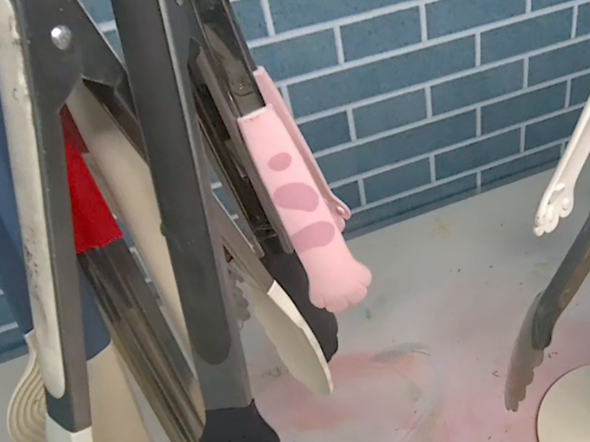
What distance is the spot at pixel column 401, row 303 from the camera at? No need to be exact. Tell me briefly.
The spot at pixel column 401, row 303 sits about 23 inches away.
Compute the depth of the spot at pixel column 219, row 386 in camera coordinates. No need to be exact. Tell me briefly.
9 inches, roughly.
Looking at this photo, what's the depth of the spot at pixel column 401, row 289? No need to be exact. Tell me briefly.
24 inches.
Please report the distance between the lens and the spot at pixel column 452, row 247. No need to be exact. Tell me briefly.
That's 25 inches.
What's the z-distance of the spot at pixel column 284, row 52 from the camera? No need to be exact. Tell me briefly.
About 25 inches.
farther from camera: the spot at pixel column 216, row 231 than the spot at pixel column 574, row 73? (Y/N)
N.
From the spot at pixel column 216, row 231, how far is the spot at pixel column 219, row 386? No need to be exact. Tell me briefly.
Just about 2 inches.
